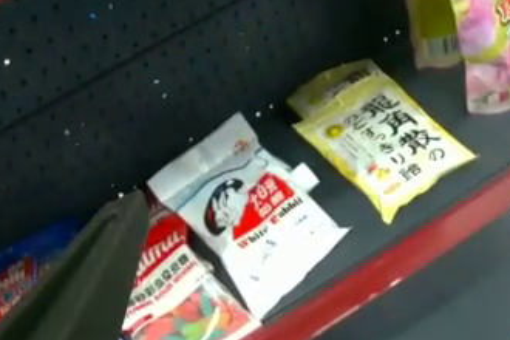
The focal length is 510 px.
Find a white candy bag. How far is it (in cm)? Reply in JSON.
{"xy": [227, 187], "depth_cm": 59.5}
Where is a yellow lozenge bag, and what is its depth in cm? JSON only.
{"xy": [373, 132], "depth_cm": 61.6}
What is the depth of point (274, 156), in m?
0.61
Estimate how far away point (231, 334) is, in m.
0.53
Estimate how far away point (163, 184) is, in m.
0.61
